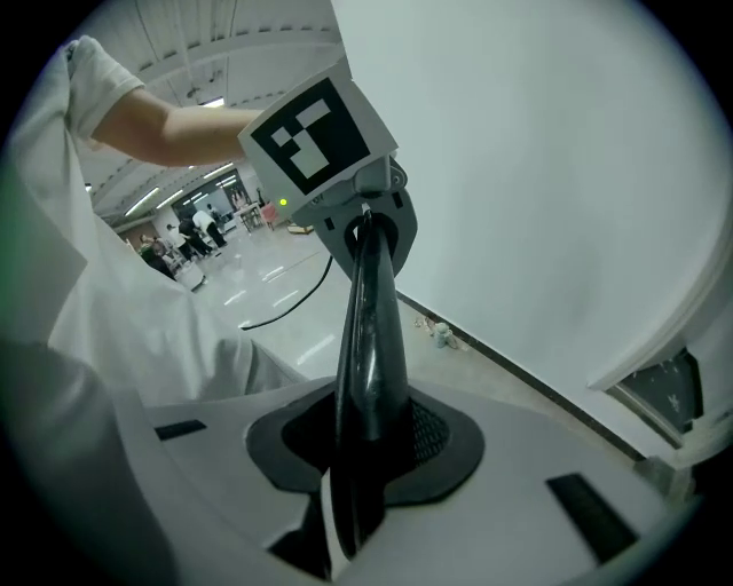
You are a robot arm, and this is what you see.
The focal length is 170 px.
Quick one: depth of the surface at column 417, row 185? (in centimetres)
74.1

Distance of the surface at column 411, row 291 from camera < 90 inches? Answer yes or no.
Yes.

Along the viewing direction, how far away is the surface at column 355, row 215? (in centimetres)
15.0

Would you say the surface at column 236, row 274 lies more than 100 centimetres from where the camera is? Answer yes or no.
Yes.

